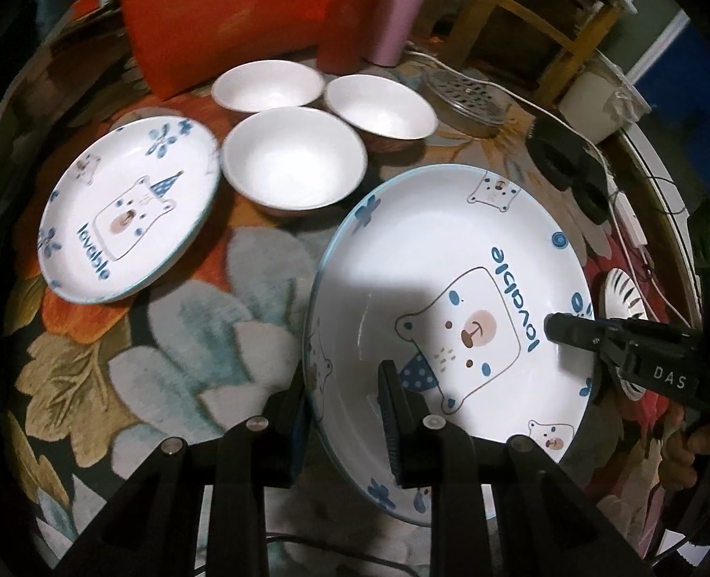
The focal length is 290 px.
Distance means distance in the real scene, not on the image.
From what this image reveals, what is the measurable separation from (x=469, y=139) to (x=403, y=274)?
309mm

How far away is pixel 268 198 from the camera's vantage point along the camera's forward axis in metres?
0.217

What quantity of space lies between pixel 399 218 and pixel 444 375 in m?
0.082

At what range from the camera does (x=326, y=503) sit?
16.4 cm

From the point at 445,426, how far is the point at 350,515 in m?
0.155

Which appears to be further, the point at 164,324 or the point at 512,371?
the point at 164,324

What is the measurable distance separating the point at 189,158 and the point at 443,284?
0.238 m

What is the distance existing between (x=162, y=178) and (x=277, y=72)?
0.550ft

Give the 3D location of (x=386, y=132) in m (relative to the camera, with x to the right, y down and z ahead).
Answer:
(0.035, -0.168, 0.281)

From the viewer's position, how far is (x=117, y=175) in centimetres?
19.4

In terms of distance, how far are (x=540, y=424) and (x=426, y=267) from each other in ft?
0.401

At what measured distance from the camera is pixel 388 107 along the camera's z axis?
0.277 metres

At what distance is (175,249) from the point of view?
0.160m

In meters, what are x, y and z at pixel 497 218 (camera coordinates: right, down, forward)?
(0.085, -0.042, 0.156)

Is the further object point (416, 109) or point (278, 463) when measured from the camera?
point (416, 109)

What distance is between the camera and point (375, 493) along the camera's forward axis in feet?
0.306

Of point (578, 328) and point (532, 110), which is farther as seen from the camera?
point (532, 110)

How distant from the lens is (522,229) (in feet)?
0.514

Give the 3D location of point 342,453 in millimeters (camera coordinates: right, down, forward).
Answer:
(-5, 62, 98)

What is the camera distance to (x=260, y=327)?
0.649ft

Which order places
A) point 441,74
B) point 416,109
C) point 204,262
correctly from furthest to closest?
point 441,74 → point 416,109 → point 204,262

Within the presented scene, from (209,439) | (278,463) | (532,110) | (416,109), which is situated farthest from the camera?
(532,110)

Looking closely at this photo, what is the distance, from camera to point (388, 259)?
0.138 metres
